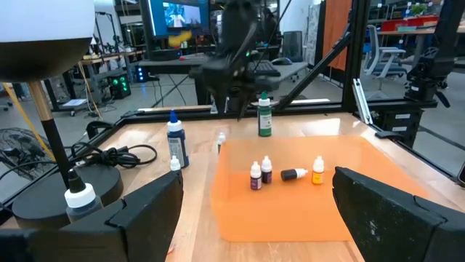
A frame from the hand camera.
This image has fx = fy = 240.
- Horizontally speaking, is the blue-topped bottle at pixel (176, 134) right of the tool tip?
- No
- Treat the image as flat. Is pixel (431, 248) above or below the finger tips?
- Below
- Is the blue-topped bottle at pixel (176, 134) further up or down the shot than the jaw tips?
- Up
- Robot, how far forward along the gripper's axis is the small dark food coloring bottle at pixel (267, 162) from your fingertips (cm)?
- 26.7 cm
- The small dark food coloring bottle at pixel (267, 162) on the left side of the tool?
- No
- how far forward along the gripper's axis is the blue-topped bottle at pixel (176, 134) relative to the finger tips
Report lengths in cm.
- 32.7 cm
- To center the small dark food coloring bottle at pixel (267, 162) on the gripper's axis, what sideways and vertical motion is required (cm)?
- Right by 4.5 cm, down by 13.0 cm
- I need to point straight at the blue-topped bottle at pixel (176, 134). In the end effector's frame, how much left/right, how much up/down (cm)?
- Left by 12.2 cm, down by 10.1 cm
